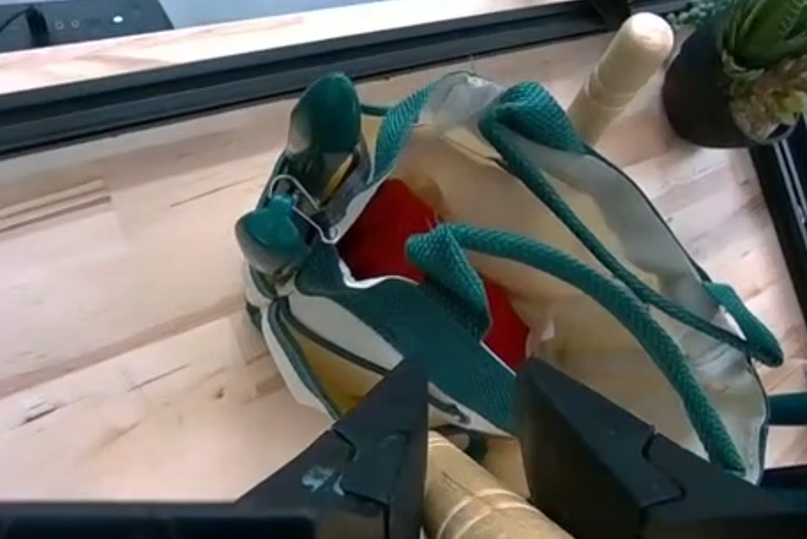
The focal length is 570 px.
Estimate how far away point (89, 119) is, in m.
0.249
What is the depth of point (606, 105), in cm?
19.7
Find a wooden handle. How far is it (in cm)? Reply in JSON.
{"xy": [622, 60], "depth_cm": 17.7}
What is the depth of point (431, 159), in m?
0.188
